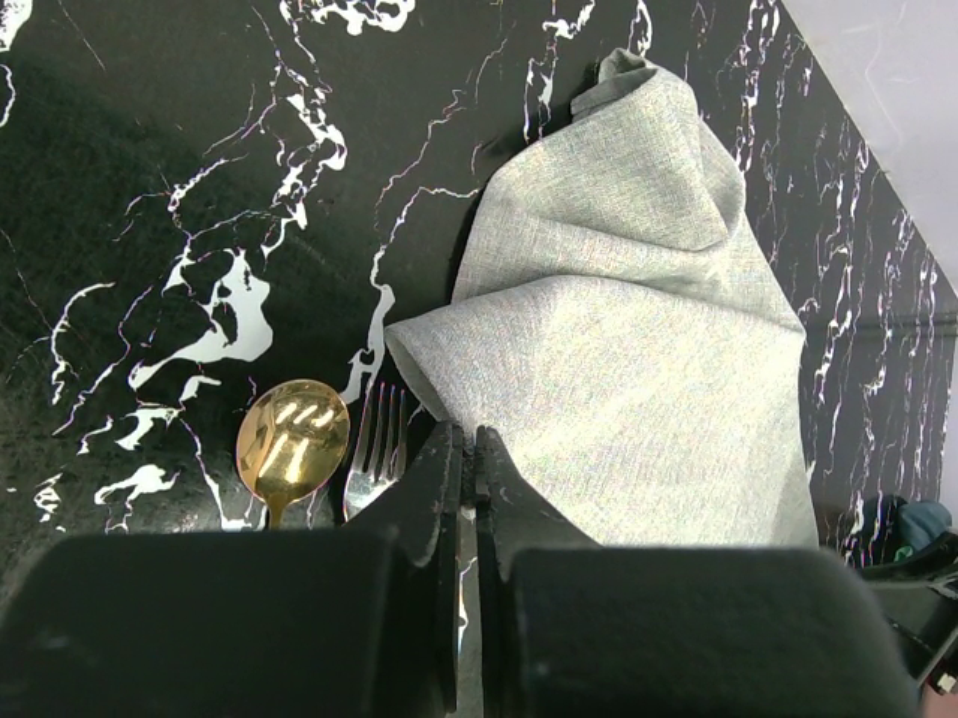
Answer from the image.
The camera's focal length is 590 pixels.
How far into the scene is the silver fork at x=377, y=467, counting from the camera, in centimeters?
roughly 24.0 cm

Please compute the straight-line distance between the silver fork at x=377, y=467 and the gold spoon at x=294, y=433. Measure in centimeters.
roughly 5.1 cm

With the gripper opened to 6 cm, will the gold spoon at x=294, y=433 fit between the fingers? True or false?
true

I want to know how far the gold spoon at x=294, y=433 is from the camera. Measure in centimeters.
roughly 19.9 cm

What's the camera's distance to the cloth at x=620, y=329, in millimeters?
roughly 301 mm

